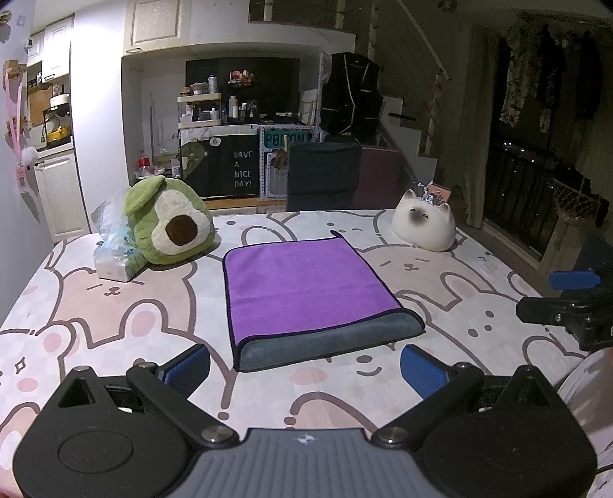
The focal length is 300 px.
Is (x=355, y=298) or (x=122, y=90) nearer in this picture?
(x=355, y=298)

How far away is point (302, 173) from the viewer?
1409 millimetres

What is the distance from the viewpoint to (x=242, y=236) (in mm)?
700

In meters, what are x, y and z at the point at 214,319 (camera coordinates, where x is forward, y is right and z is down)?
(0.450, -0.147, 0.110)

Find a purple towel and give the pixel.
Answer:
(301, 285)

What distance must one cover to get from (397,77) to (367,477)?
2628 millimetres

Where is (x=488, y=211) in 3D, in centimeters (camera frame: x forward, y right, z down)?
(286.5, 201.5, -46.3)

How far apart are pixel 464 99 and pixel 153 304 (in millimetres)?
3395

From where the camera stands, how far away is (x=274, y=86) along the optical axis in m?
2.285

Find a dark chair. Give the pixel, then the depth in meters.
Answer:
(323, 174), 1.452 meters

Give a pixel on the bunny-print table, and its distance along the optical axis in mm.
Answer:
(106, 317), 423 mm

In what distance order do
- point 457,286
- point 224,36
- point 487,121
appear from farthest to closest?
point 487,121 > point 224,36 > point 457,286

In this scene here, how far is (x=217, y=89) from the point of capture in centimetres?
196.0

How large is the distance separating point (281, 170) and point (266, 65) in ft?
3.217

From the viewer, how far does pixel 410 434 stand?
0.186 feet

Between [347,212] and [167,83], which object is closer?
[347,212]

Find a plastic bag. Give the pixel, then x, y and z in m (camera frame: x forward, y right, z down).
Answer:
(114, 249), at (0.490, -0.369, -0.007)

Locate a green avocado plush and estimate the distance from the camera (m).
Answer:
(166, 222), 0.548 m

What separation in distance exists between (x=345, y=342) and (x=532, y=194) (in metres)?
2.930

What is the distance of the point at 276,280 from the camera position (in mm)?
545

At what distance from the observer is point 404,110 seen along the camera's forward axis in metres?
2.247

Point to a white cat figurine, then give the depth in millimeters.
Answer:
[424, 223], 689 millimeters

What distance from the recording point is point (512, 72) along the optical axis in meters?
1.542
